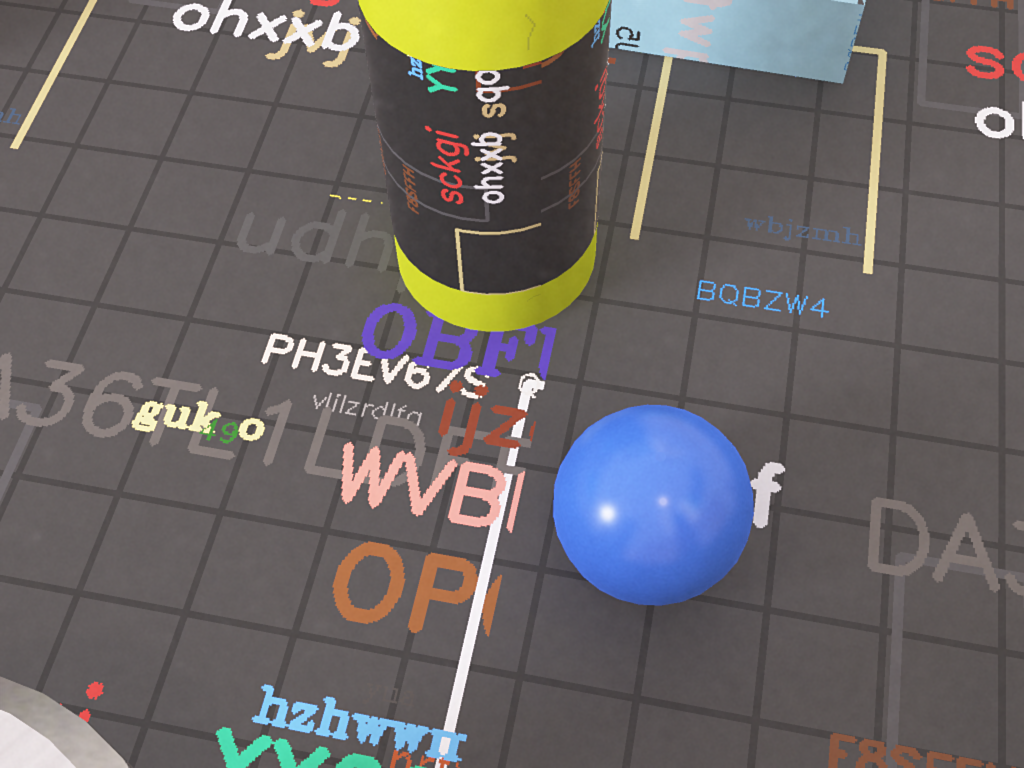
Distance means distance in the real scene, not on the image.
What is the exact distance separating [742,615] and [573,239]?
0.090m

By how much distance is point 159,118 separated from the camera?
340 millimetres

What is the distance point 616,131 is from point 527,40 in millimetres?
111

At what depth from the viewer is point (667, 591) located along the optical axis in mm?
243

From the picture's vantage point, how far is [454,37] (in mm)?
225

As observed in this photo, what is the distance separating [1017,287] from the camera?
0.307 m

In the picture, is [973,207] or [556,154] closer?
[556,154]

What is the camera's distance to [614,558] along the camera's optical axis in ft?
0.788

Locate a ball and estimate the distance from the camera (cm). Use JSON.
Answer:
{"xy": [653, 505], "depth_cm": 23.6}

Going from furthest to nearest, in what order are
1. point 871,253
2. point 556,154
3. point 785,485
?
1. point 871,253
2. point 785,485
3. point 556,154

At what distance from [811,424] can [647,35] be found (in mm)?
121

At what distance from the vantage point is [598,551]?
0.242 metres

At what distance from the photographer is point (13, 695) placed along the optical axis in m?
0.147

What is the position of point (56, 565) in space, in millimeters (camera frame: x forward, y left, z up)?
(273, 97, -39)

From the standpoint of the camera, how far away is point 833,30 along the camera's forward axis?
0.328 meters

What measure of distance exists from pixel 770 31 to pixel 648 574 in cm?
16.3

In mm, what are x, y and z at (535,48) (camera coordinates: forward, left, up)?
(229, -4, 60)

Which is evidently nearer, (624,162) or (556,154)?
(556,154)
